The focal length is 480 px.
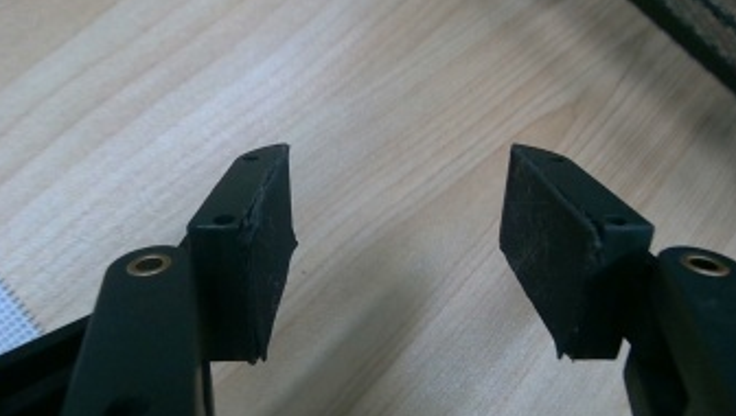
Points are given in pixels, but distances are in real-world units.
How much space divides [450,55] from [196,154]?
89mm

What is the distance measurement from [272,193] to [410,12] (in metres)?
0.104

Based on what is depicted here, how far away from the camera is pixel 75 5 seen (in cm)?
14.2

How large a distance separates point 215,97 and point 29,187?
0.053 m

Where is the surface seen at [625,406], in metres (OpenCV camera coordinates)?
(0.069, 0.053, 0.128)

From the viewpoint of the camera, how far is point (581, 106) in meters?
0.164

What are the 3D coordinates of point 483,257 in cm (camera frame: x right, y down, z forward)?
(3.3, 1.4, 13.6)

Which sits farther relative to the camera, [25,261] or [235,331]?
[25,261]

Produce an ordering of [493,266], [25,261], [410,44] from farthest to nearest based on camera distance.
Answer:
[410,44]
[493,266]
[25,261]

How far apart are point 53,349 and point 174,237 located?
0.056 metres

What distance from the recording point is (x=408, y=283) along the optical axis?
0.424 feet

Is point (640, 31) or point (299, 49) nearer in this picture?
point (299, 49)

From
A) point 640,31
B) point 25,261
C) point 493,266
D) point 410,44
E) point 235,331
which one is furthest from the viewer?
point 640,31

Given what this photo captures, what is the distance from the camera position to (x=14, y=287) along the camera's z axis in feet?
0.365

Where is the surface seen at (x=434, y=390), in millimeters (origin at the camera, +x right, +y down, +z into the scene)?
(17, 46, 120)

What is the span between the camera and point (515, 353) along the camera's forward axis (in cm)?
12.8

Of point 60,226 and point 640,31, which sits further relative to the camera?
point 640,31

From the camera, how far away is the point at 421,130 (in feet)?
0.485

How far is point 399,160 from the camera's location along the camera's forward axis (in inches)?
5.61

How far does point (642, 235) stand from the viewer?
74 millimetres

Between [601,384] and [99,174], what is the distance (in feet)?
0.478

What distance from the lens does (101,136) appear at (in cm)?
12.8

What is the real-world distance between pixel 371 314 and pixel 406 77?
0.077 m
